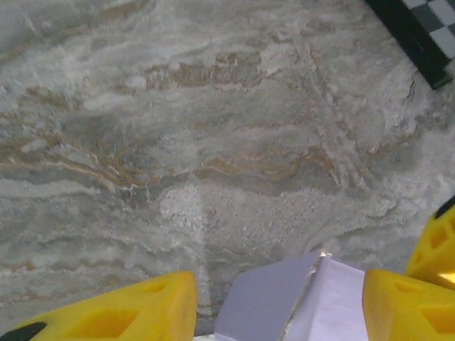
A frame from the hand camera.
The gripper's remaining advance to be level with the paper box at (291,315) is 2.8 cm.
